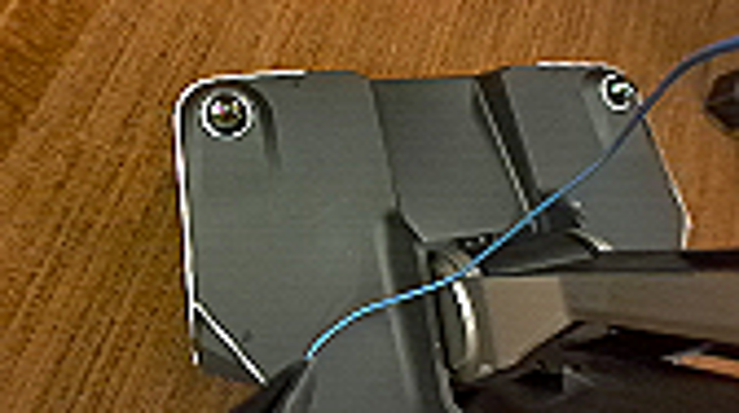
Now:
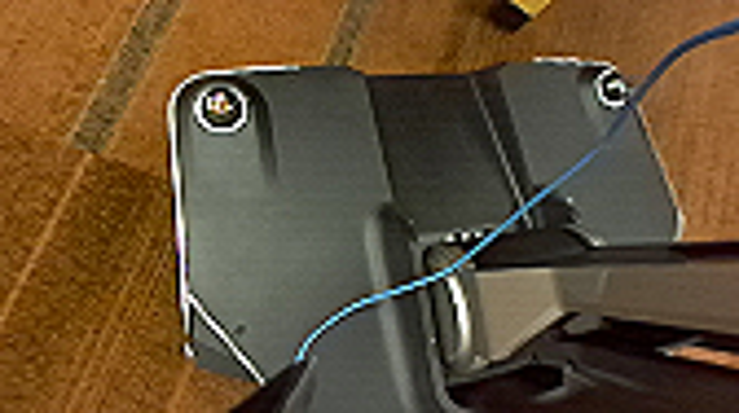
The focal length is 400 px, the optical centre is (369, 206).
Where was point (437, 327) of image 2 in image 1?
[442, 330]
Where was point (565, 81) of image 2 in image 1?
[569, 85]
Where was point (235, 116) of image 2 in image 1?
[239, 120]
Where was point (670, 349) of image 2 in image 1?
[677, 358]
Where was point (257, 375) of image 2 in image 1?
[262, 379]
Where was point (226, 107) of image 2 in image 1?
[230, 112]
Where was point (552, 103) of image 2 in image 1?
[556, 106]
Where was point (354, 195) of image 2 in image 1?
[359, 199]
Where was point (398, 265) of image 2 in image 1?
[403, 270]
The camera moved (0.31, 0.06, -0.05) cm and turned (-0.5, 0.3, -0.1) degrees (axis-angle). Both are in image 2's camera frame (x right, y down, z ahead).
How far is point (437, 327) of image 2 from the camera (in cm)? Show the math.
Same point in image 1: (442, 330)
Lens distortion: small
With the camera's turn undone = (442, 330) rotated by (0.5, -0.3, 0.1) degrees = (439, 326)
Parallax in x = 439 − 437 = 2 px, too small to triangulate
Depth by eye ≈ 38.2 cm
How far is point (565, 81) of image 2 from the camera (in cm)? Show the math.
Same point in image 1: (569, 85)
Lens distortion: small
With the camera's turn undone = (569, 85) rotated by (0.5, -0.3, 0.1) degrees = (567, 82)
Parallax in x = 567 − 565 = 2 px, too small to triangulate
Depth by eye ≈ 58.1 cm
